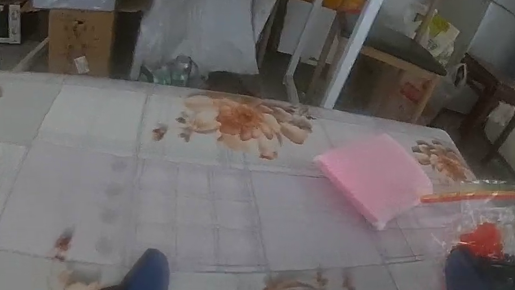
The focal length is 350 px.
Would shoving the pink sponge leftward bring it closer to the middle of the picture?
yes
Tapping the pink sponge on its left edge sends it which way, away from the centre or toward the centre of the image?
away from the centre
